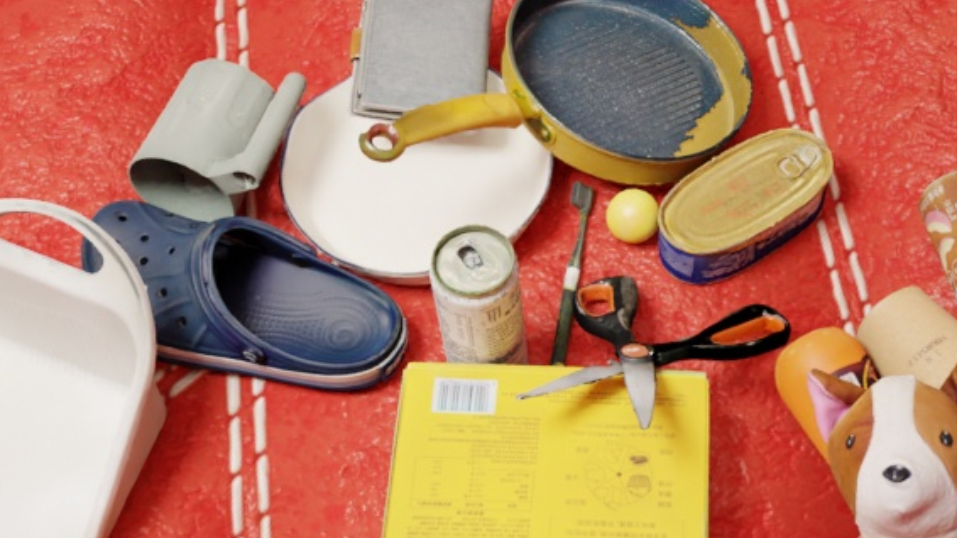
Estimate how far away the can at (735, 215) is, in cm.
116.3
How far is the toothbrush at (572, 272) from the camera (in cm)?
114.6
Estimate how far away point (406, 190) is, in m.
1.157
